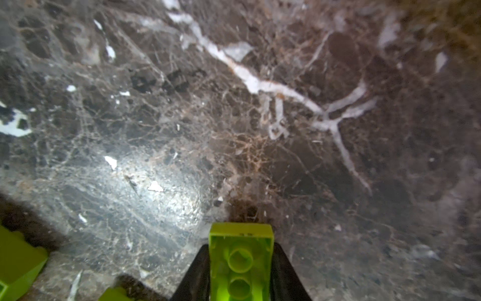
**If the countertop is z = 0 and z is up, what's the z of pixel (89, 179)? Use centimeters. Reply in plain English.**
It's 0.0 cm up.

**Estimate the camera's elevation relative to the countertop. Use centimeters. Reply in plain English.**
The camera is at 9.4 cm.

